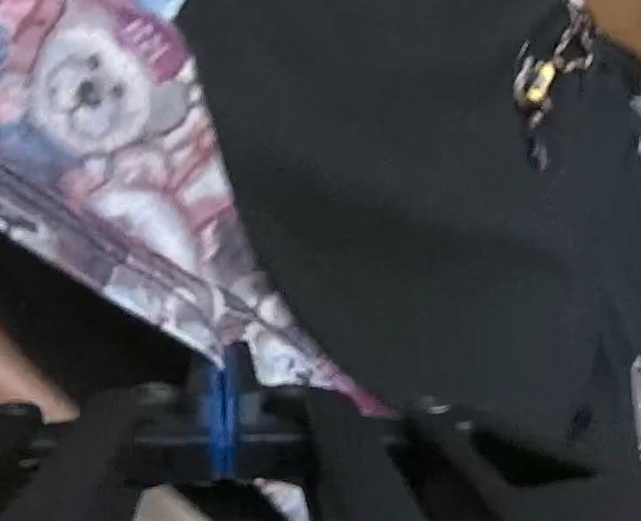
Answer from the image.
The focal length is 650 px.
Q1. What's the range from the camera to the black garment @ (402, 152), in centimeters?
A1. 25.8 cm

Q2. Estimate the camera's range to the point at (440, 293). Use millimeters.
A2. 257 mm

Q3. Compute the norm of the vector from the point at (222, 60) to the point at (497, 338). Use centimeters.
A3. 16.7 cm

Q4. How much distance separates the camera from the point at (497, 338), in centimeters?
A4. 27.9 cm

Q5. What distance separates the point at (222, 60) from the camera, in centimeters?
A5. 20.0 cm

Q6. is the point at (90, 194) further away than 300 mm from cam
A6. no

